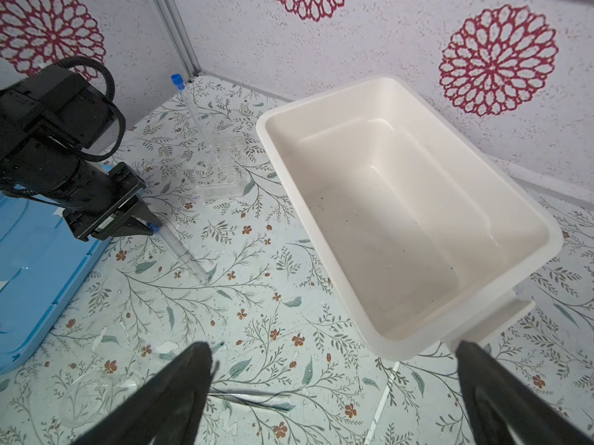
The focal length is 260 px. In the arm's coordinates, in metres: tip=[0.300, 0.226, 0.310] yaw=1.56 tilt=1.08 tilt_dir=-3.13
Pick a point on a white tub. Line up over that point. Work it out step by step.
White tub: pixel (428, 232)
Where the gripper would land: (341, 391)
Gap right in the picture: about 0.156 m
Gap up in the picture: about 0.216 m
Picture right, in the arm's axes = (cos(yaw), sin(yaw)) = (cos(1.56), sin(1.56)) = (0.011, 1.000)
Picture up, in the arm's axes = (-sin(yaw), cos(yaw)) = (-1.000, 0.011)
Move = gap right * picture right + gap up * picture up = 0.156 * (0.011, 1.000) + 0.216 * (-1.000, 0.011) = (-0.214, 0.158) m
New position = tip + move = (0.300, 0.226) + (-0.214, 0.158) = (0.086, 0.384) m
Distance to move = sqrt((-0.214)^2 + 0.158^2) = 0.266 m
Lined up to begin with (within 0.02 m)? 0.266 >= 0.02, so no
